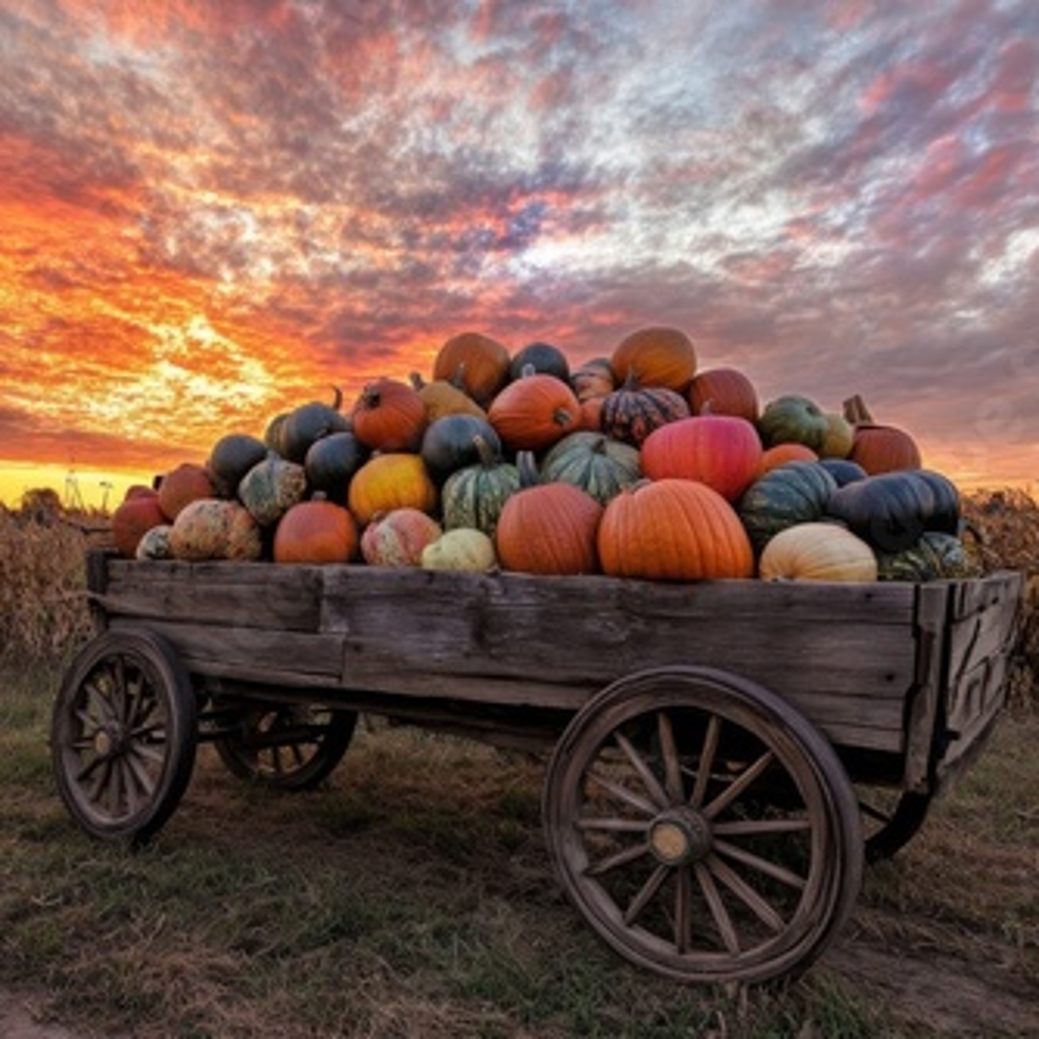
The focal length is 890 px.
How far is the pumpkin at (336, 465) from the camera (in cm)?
374.2
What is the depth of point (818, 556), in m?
2.605
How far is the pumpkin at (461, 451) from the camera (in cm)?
340.2
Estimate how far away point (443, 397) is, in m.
3.775
